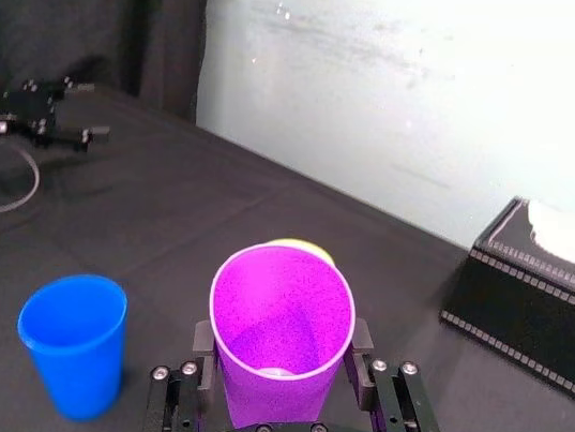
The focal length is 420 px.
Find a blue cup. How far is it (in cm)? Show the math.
Location: (72, 323)
Edges: (64, 414), (75, 275)
Size in the image = sqrt((75 - 64)**2 + (414 - 275)**2) = 139 px
Real size ~ 9.3 cm
Depth = focal length * real size / size in the image = 420 * 9.3 / 139 = 28.1 cm
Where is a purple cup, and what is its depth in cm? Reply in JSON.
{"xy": [282, 304], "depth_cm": 19.3}
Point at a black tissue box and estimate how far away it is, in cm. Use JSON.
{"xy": [519, 299], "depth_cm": 34.3}
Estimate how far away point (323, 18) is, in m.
0.83
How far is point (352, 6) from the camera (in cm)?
78.4
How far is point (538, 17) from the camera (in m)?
0.60
